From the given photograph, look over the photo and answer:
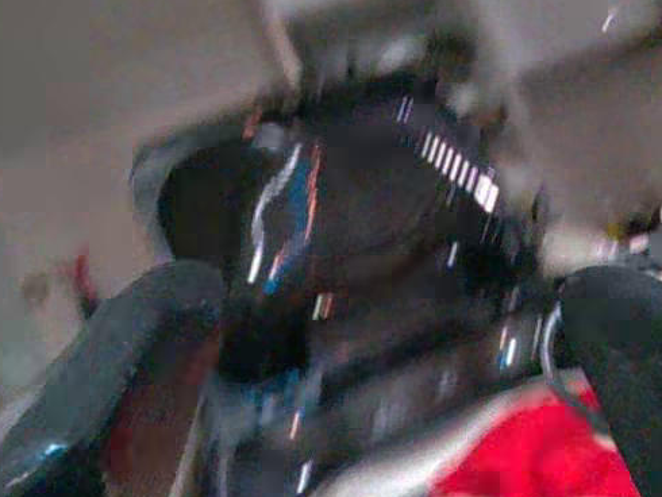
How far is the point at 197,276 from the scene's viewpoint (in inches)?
3.56

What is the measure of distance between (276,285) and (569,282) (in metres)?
0.60

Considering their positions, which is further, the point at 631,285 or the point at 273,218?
the point at 273,218

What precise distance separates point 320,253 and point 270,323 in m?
0.11

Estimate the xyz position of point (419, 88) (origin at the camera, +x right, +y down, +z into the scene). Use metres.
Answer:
(0.138, -0.250, 0.848)

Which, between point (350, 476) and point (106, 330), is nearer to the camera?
point (106, 330)

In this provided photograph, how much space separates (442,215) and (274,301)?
25.1 centimetres

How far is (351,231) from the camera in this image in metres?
0.72

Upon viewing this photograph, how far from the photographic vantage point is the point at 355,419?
69.0 cm

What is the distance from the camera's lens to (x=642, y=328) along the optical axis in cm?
7.6

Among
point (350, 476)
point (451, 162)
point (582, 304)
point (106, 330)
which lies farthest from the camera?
point (451, 162)

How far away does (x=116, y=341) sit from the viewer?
0.226 ft

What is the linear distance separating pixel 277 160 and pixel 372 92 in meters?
0.19

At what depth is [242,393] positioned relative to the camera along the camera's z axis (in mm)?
687

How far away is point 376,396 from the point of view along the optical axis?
0.69m

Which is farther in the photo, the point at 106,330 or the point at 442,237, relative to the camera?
the point at 442,237

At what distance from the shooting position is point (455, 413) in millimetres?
693

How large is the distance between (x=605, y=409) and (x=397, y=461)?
2.068 feet

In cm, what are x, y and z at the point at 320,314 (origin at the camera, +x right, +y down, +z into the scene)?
(-1.3, 8.3, 70.0)

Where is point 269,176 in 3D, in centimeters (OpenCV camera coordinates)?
(-8.3, -9.8, 75.0)

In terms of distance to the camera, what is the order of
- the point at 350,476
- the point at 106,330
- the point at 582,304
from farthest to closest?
the point at 350,476 → the point at 582,304 → the point at 106,330

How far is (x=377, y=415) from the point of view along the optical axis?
69.0cm

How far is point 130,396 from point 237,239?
65.4 cm
